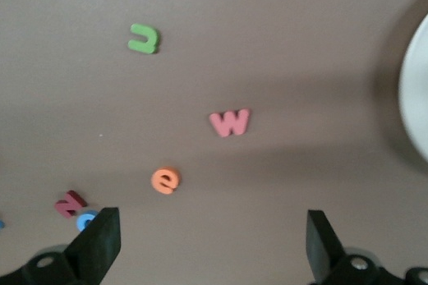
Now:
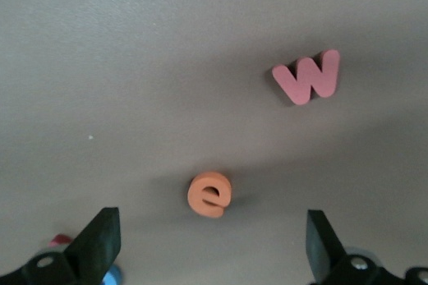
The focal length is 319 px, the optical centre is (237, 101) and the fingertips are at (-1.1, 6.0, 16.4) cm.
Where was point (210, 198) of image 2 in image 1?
[165, 182]
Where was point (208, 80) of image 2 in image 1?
[173, 115]
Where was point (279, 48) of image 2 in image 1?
[217, 103]
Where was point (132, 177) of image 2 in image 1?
[120, 163]
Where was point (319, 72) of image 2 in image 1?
[237, 120]
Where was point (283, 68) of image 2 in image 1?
[216, 115]
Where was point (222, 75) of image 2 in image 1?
[181, 114]
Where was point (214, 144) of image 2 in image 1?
[171, 150]
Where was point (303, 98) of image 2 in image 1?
[226, 133]
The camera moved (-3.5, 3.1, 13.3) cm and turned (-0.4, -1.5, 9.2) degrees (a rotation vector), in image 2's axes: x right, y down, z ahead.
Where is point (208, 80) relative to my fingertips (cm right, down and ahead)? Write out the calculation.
Same point in image 1: (173, 115)
Lens distortion: small
Without the rotation = (173, 115) rotated by (0.4, 1.5, -9.2) degrees = (184, 122)
Disparity in y = 122 - 80 = 42 px
Pixels from centre = 122 - 101 = 21 px
Depth = (focal length * move down - pixels from centre * move ahead) / disparity = (319 * 3.1 - 21 * 13.3) / 42 = (988.9 - 279.3) / 42 = 709.6 / 42 = 16.9 cm
Right of the camera = (x - centre x) * depth / focal length = (208 - 237) * 16.9 / 319 = -1.5 cm
Down from the camera = (y - centre y) * depth / focal length = (80 - 101) * 16.9 / 319 = -1.1 cm
Offset = (right, down, depth) - fingertips = (-1.5, -1.1, 16.9) - (-1.1, 6.0, 16.4) = (-0.4, -7.1, 0.5) cm
Between the fingers? no
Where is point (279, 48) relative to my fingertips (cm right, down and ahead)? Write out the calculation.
Same point in image 1: (217, 103)
Lens distortion: small
Without the rotation = (217, 103) rotated by (0.4, 1.5, -9.2) degrees = (226, 103)
Disparity in y = 103 - 48 = 55 px
Pixels from centre = 103 - 101 = 2 px
Depth = (focal length * move down - pixels from centre * move ahead) / disparity = (319 * 3.1 - 2 * 13.3) / 55 = (988.9 - 26.6) / 55 = 962.3 / 55 = 17.5 cm
Right of the camera = (x - centre x) * depth / focal length = (279 - 237) * 17.5 / 319 = 2.3 cm
Down from the camera = (y - centre y) * depth / focal length = (48 - 101) * 17.5 / 319 = -2.9 cm
Offset = (right, down, depth) - fingertips = (2.3, -2.9, 17.5) - (-1.1, 6.0, 16.4) = (3.4, -8.9, 1.1) cm
Between the fingers? no
